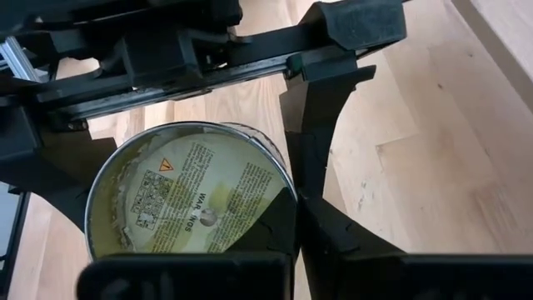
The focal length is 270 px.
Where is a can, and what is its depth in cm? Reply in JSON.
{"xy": [189, 182], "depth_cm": 11.6}
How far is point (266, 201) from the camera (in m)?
0.12
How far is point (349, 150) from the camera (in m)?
0.29
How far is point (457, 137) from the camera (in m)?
0.27
